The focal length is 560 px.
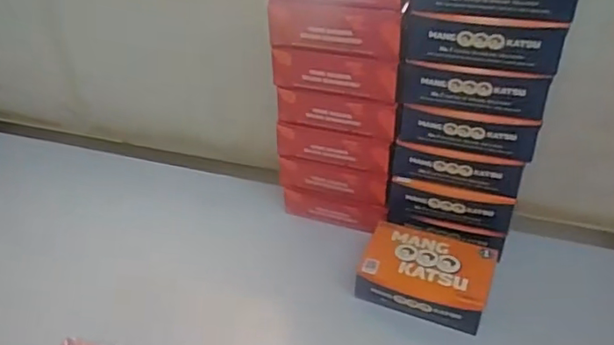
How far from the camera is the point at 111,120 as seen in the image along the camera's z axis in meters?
1.150

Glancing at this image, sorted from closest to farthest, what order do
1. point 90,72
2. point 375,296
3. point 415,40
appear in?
point 415,40 → point 375,296 → point 90,72

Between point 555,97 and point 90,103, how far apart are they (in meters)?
0.850

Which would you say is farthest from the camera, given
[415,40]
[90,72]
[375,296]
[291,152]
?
[90,72]

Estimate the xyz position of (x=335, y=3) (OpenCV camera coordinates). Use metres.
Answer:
(0.033, -0.206, 0.704)

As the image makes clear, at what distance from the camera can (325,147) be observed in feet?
2.803

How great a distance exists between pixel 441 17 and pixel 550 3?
114 millimetres

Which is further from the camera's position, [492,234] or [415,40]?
[492,234]

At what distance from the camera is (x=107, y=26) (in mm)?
1026

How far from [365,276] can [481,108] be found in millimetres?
270

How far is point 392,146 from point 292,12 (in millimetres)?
234

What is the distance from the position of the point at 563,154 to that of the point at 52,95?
3.187ft

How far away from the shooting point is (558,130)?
0.840m

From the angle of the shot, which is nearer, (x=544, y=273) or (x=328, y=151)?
(x=544, y=273)

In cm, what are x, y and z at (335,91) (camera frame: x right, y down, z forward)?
(3.8, -11.0, 78.3)

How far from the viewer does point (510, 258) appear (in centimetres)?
80.6

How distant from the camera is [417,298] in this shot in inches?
30.05

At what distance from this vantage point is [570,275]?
2.499ft

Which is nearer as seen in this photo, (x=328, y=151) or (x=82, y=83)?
(x=328, y=151)

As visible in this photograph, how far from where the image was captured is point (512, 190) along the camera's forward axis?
78.1cm

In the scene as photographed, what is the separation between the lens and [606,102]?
0.791 m

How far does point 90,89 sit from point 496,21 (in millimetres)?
793

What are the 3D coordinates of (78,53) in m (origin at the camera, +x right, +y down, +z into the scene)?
(-0.444, -0.231, 1.074)
